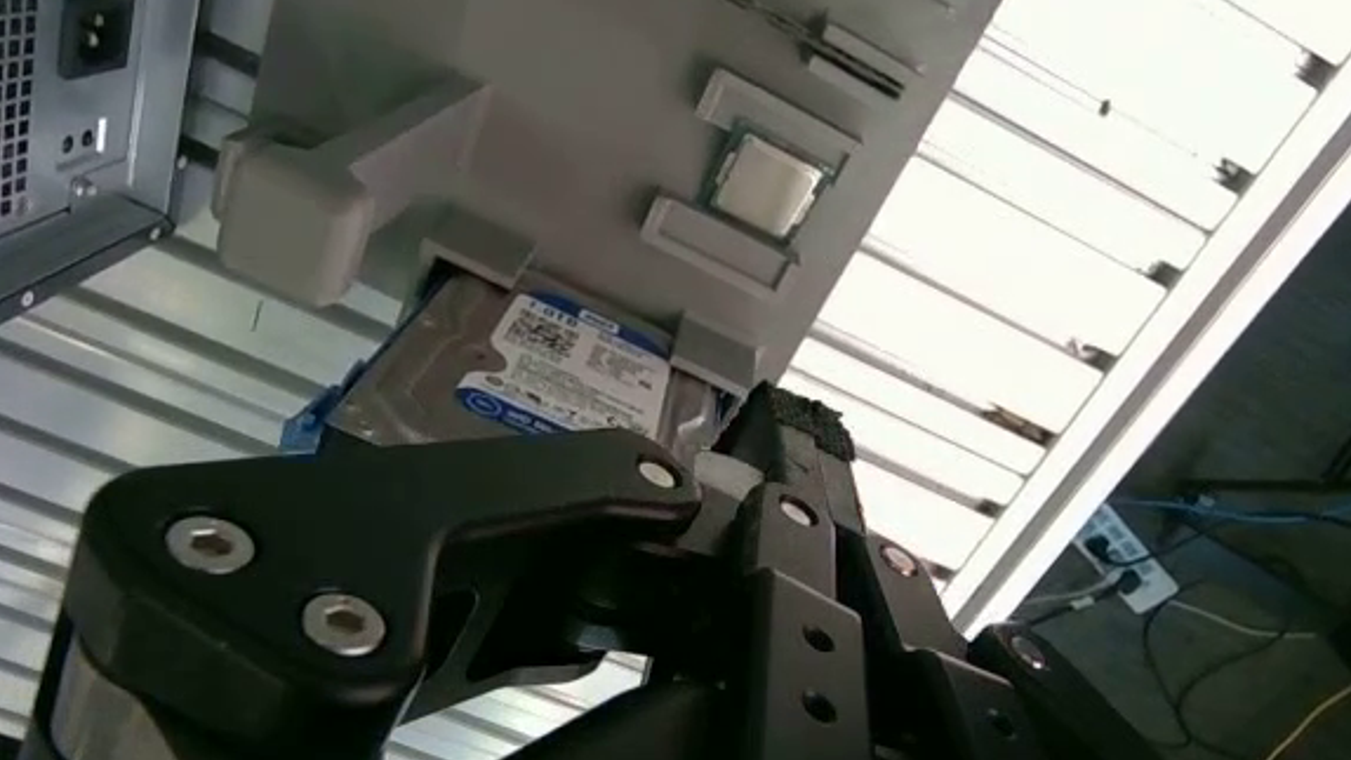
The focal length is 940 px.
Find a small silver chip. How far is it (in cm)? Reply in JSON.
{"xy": [768, 189], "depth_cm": 32.9}
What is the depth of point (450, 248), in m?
0.319
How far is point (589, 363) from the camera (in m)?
0.313
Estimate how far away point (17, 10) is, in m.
0.255
